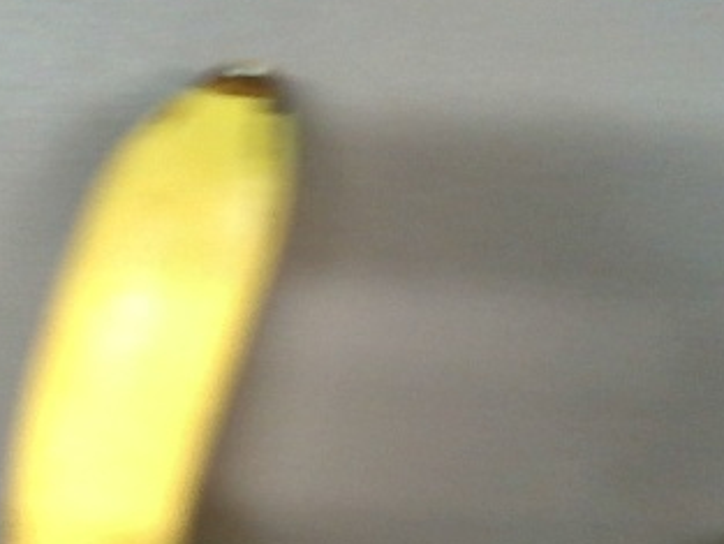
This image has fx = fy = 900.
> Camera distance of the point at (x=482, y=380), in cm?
20.6 cm
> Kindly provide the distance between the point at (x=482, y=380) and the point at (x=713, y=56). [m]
0.082 m
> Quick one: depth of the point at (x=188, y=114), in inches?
6.5 in
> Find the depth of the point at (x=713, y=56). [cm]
19.8 cm
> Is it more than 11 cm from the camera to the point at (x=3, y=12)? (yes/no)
Yes
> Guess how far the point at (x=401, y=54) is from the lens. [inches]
7.6 in
